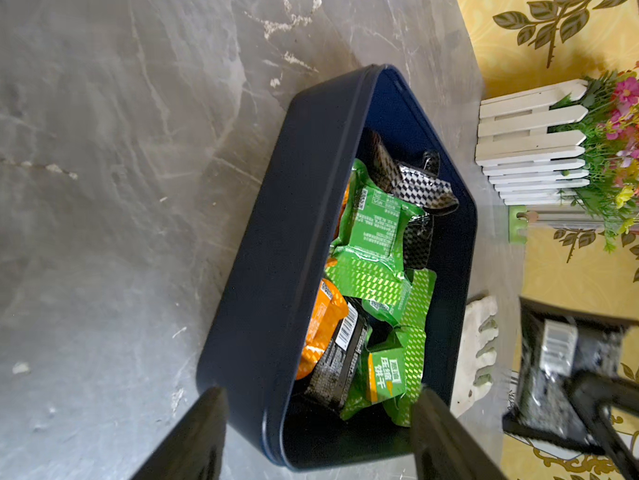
Input: Find the distance between pixel (217, 124) and the camera.
Output: Approx. 15.4 centimeters.
Input: Can you tell how far pixel (630, 7) is from the camera?
Output: Approx. 36.9 centimeters.
Input: Give me the direct distance from pixel (630, 7) to pixel (70, 319).
Output: Approx. 59.8 centimeters.
Input: Quick one: depth of pixel (543, 27)?
Output: Approx. 41.5 centimeters.
